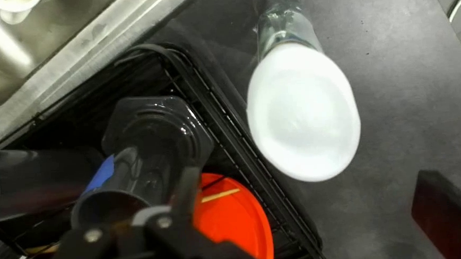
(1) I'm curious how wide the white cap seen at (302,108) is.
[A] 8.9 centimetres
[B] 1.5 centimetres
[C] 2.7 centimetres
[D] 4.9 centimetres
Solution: [D]
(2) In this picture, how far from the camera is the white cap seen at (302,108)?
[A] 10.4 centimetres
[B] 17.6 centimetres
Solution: [B]
